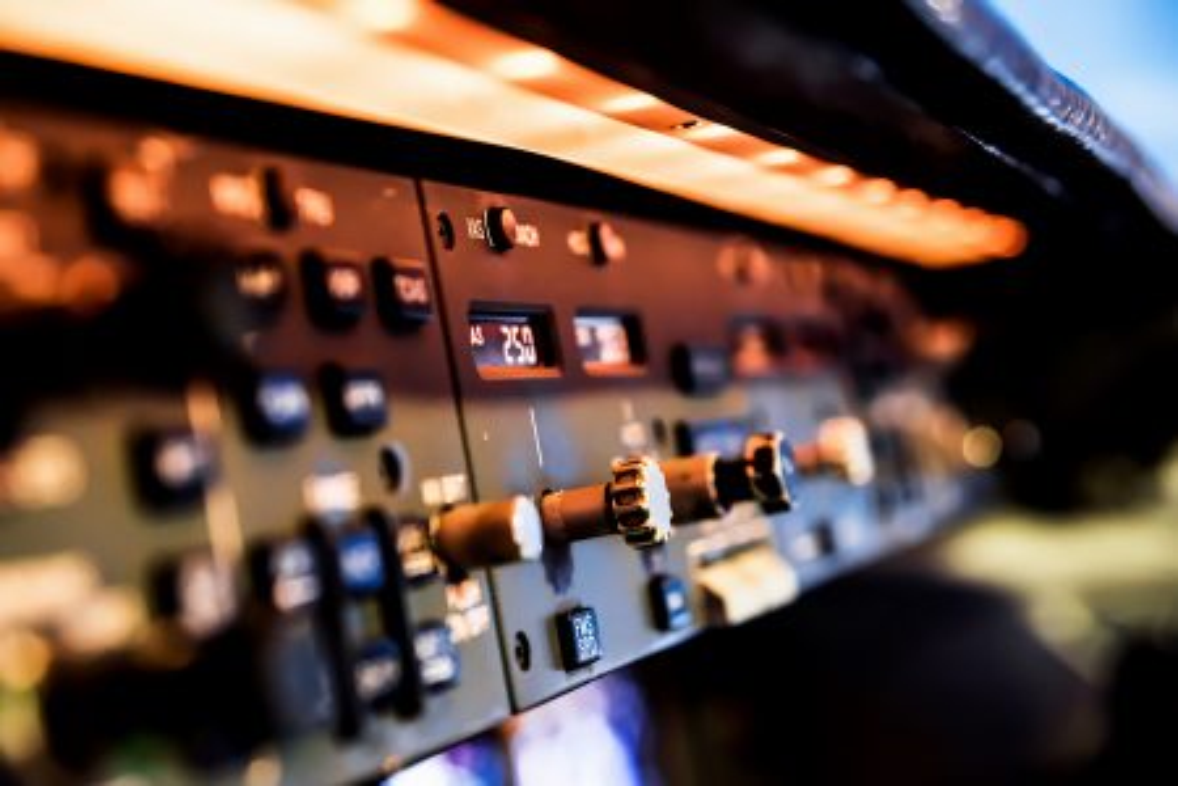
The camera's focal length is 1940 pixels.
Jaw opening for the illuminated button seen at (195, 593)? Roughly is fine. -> 2 centimeters.
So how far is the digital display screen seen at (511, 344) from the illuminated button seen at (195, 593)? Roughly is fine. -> 14 centimeters.
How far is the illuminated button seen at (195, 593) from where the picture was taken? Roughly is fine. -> 38 centimeters.
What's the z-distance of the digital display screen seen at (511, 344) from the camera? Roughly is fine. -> 50 centimeters.
